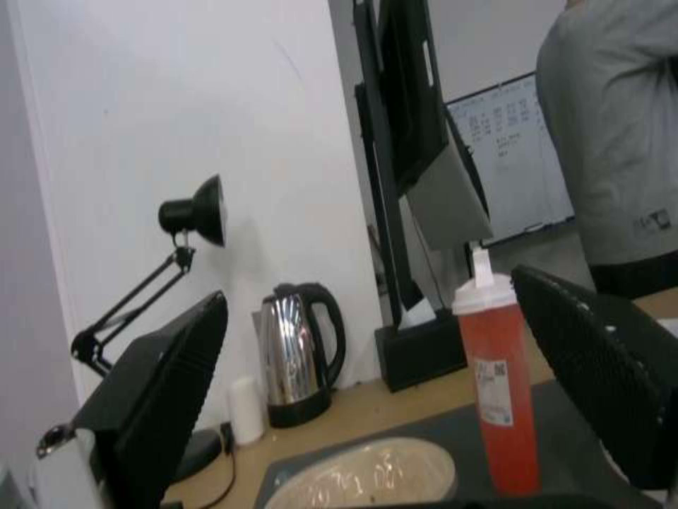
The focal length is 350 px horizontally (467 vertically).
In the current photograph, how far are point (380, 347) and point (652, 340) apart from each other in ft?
2.553

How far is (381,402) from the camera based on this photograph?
2.529 feet

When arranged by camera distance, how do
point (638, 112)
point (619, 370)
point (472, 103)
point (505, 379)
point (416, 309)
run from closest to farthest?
point (619, 370) → point (505, 379) → point (416, 309) → point (638, 112) → point (472, 103)

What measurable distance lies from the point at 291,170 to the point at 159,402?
0.866 meters

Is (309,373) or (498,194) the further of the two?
(498,194)

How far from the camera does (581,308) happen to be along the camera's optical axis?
3.47 inches

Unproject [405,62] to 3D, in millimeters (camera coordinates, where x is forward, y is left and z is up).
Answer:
(927, -180, 397)

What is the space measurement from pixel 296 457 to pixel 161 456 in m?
0.605

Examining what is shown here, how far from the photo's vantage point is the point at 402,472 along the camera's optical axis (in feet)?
1.377

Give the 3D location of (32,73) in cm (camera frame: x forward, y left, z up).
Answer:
(94.3, 84.2, 38.4)

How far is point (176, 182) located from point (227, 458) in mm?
555

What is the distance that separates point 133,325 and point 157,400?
1019 millimetres

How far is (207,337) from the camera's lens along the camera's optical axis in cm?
10.8

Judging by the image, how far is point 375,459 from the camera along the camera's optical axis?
17.33 inches

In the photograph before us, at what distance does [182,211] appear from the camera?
2.392 ft

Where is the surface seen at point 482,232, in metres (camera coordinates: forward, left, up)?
(1.896, -0.785, 0.112)

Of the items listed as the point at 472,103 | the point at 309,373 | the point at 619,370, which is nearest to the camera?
the point at 619,370

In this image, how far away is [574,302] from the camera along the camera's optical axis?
90mm

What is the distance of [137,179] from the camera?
37.02 inches

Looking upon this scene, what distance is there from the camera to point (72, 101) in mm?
942

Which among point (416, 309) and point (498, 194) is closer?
point (416, 309)

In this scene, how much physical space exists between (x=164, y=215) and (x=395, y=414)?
56.8cm

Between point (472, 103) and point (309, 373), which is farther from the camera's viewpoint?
point (472, 103)
